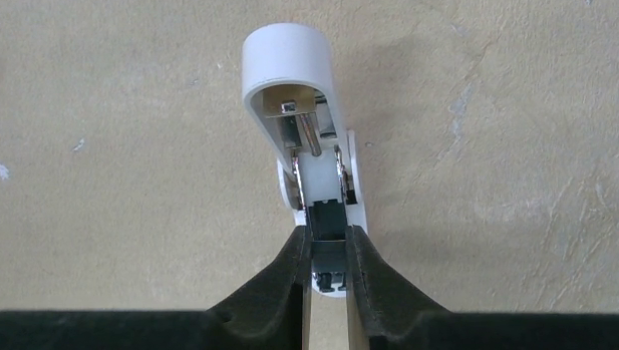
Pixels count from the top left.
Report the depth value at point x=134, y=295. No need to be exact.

around 19 centimetres

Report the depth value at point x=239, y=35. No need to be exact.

around 17 centimetres

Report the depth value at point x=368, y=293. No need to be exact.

around 9 centimetres

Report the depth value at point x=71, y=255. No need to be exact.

around 19 centimetres

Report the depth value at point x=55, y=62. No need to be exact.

around 18 centimetres

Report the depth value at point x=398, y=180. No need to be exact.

around 17 centimetres

